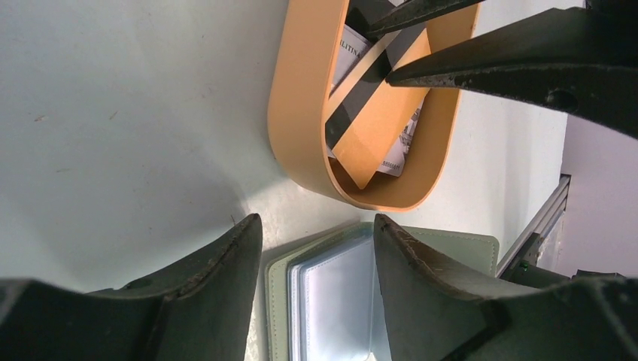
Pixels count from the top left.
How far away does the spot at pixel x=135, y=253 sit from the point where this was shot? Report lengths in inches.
4.8in.
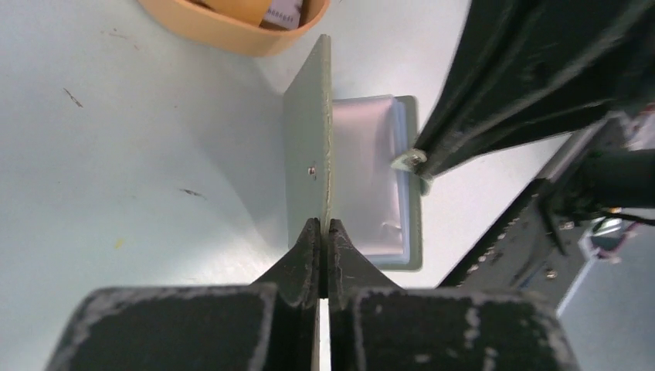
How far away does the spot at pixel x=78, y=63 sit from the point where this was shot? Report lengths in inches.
6.3in.
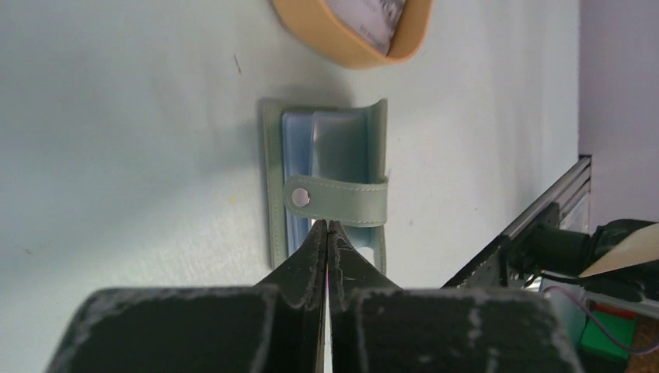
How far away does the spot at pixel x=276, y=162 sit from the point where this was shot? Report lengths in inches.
8.0in.
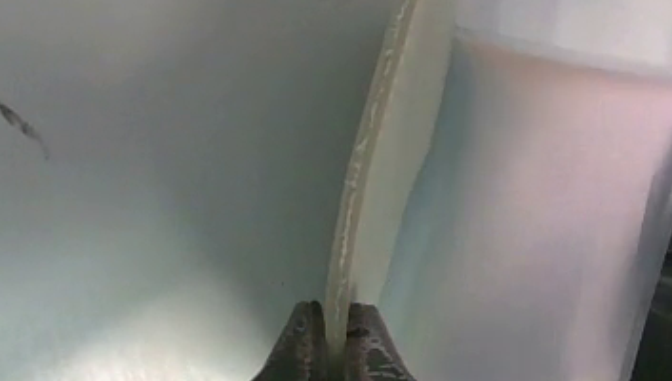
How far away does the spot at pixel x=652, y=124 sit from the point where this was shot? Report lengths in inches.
6.9in.
